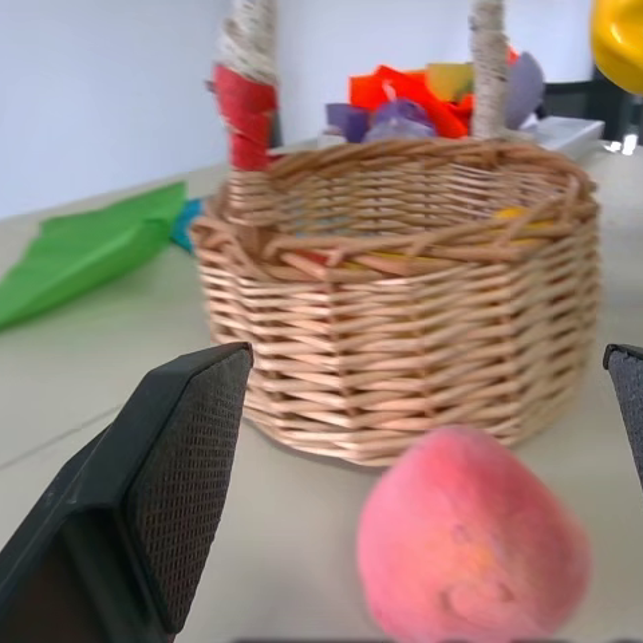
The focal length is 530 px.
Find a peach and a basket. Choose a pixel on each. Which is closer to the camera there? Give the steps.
Peach: at (472, 555), depth ≈ 13.9 cm
Basket: at (401, 308), depth ≈ 19.3 cm
Depths: 13.9 < 19.3
Closer to the camera: peach
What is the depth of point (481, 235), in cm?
19.2
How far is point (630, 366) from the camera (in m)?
0.092
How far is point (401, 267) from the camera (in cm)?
18.4
